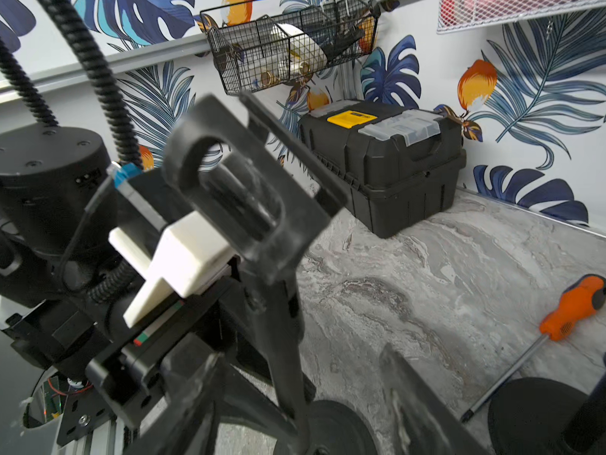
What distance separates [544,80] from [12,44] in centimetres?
92.1

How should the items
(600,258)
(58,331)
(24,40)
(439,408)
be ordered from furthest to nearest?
1. (24,40)
2. (600,258)
3. (58,331)
4. (439,408)

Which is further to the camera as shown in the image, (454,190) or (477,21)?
(454,190)

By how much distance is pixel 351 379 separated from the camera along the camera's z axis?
1.068 feet

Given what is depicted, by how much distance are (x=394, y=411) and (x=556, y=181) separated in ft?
1.905

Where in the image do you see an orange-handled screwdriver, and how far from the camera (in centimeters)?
(571, 307), 30.6 centimeters

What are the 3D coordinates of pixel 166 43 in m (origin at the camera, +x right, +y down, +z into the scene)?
(-0.284, -0.358, 0.529)

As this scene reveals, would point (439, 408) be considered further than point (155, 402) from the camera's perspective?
No

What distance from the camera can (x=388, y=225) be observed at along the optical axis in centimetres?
49.2

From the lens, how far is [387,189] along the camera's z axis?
44.1 cm

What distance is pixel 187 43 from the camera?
21.74 inches

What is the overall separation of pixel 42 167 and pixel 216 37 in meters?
0.559

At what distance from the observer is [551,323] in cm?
30.4

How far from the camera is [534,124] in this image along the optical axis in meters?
0.444

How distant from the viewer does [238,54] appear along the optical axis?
0.557 meters

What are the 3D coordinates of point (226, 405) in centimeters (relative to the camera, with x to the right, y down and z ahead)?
(-4.2, 9.0, 14.1)

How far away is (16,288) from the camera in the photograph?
0.193 metres

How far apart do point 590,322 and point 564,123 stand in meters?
0.295
